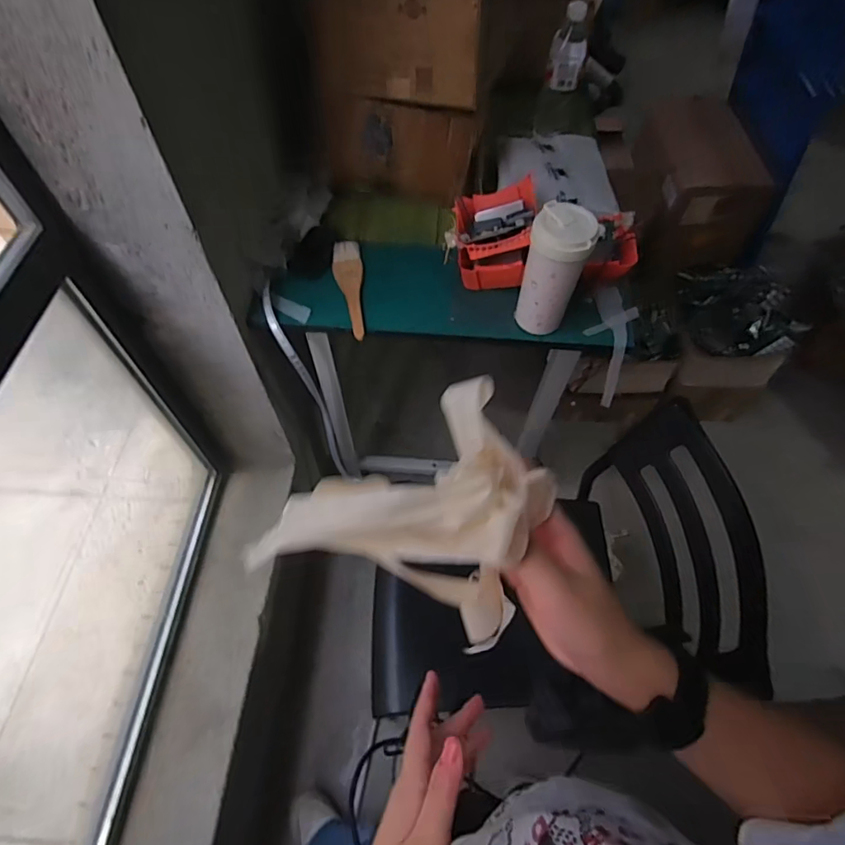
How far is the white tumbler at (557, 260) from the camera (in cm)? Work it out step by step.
Edges: (580, 205), (523, 331)
Actual span ≈ 19.4 cm
Apparent span = √((580 − 523)² + (331 − 205)²) = 138 px
Focal length ≈ 510 px
Distance = focal length × actual span / apparent span = 510 × 19.4 / 138 = 71.7 cm
